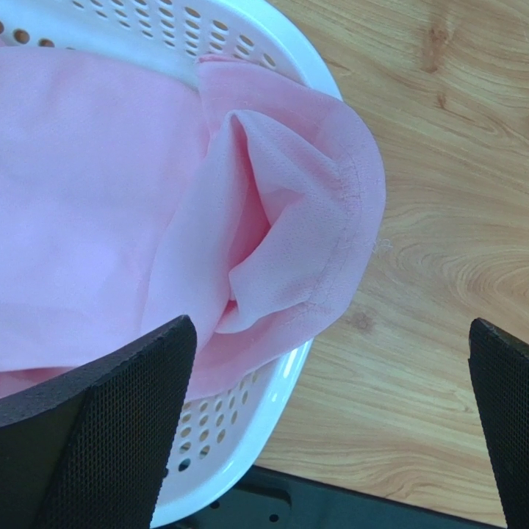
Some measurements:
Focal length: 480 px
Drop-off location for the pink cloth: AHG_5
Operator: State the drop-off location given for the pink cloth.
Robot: AHG_5
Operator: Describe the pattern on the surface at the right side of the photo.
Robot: It has a light brown wood grain pattern with a few darker knots.
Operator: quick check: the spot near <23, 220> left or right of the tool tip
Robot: left
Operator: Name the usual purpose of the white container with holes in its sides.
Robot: Holding or carrying laundry and other items
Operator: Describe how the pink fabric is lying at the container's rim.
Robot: It is bunched up and draped over the rim.
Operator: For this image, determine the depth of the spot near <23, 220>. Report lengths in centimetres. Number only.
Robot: 23.1
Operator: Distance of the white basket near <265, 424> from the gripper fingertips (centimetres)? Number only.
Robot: 8.7
